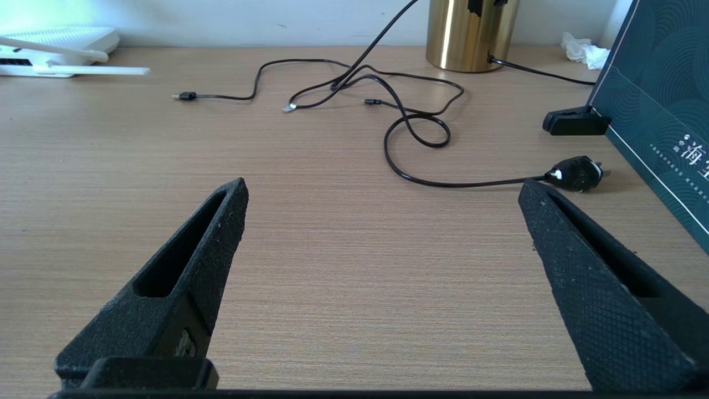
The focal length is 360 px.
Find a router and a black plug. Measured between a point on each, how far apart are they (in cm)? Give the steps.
Router: at (55, 51), depth ≈ 45.8 cm
Black plug: at (574, 175), depth ≈ 29.5 cm
Difference across the image ≈ 60.4 cm
Depth difference = 45.8 - 29.5 = 16.3 cm
Total distance = sqrt(difference across the image^2 + depth difference^2) = sqrt(60.4^2 + 16.3^2) = 62.6 cm
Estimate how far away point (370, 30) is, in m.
0.562
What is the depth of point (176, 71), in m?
0.517
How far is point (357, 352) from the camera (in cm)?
20.5
